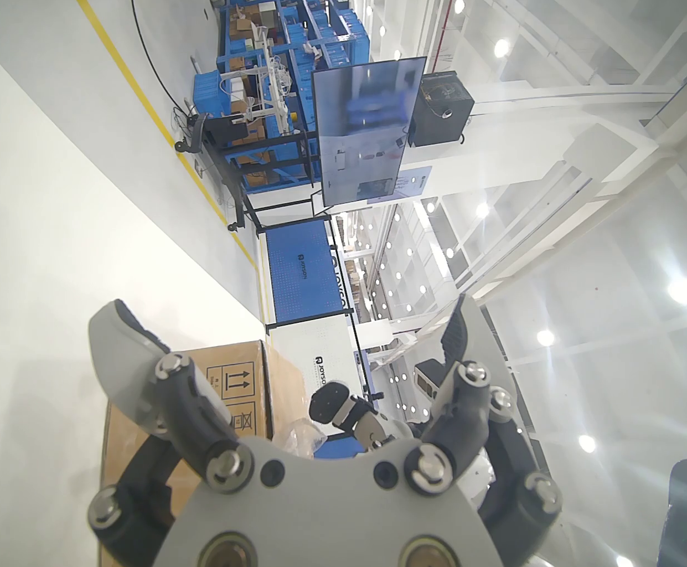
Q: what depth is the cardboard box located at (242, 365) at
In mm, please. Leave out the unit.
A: 259
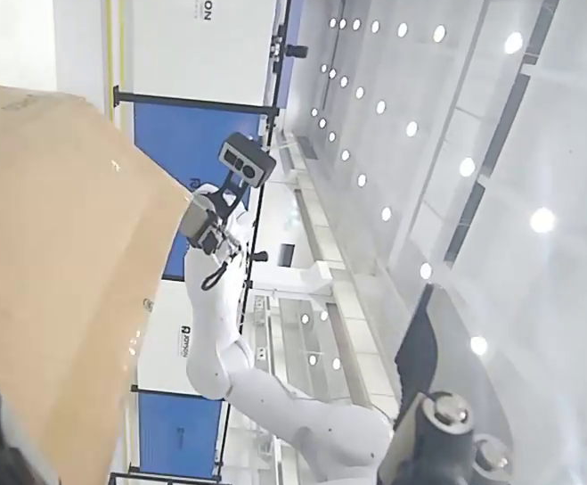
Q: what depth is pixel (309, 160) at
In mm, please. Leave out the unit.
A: 7576
